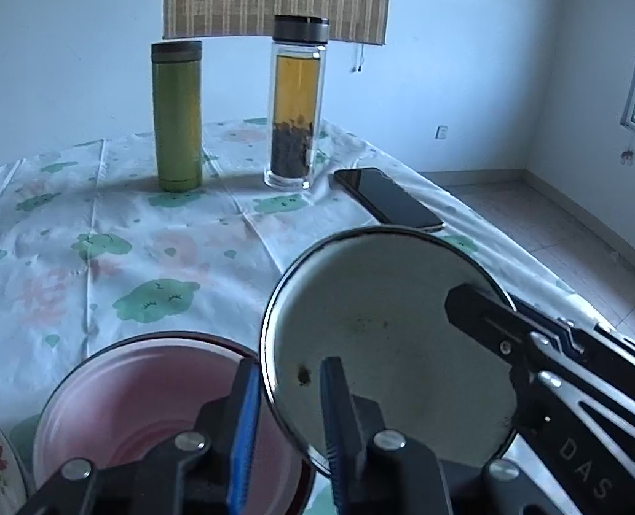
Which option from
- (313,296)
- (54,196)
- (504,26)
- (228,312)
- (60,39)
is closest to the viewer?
(313,296)

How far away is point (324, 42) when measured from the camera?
0.380 meters

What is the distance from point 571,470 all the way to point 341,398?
0.215 feet

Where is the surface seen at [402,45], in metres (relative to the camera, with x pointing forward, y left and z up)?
(1.898, -0.508, 1.235)

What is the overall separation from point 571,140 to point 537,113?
0.382 metres

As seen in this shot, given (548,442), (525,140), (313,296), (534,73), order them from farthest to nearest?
(525,140) > (534,73) > (313,296) > (548,442)

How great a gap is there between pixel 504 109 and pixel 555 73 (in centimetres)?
71.5

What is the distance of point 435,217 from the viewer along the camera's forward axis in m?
0.444

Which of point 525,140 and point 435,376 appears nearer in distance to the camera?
point 435,376

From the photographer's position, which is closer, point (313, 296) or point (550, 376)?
point (550, 376)

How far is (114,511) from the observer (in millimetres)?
58

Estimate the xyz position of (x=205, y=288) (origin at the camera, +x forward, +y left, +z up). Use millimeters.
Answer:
(301, 92, -26)

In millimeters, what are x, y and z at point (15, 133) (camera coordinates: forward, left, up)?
(1231, 1358, 593)

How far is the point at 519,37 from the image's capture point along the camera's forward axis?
2.159m

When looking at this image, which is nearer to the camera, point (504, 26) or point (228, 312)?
point (228, 312)

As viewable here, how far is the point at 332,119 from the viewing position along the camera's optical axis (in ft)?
6.574

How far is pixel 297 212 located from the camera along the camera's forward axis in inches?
16.61

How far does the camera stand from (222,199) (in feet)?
1.411

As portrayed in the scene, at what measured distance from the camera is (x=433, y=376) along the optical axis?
154 millimetres

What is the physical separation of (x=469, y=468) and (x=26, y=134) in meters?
1.908

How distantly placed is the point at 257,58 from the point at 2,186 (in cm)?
150.0

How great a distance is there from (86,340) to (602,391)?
0.302 m

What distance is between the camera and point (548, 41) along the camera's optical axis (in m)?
2.273
